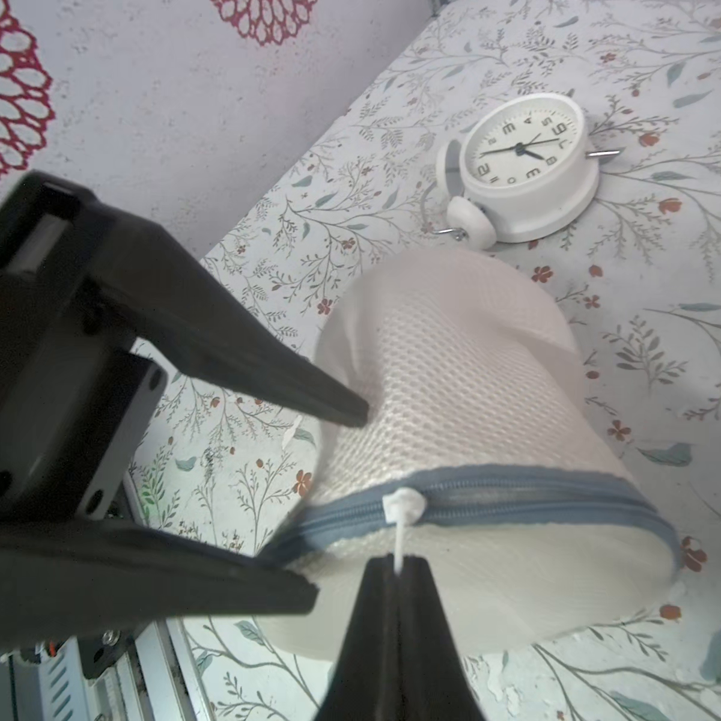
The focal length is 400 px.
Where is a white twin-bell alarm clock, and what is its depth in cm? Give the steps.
Location: (519, 176)
Opposite edges: (479, 122), (555, 230)
Size in the image = sqrt((555 - 479)^2 + (230 - 122)^2) = 132 px
True size: about 11.9 cm
Depth = focal length * true size / size in the image = 400 * 11.9 / 132 = 36.1 cm
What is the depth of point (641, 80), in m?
0.383
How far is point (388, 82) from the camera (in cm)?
56.6
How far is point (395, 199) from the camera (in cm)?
44.4
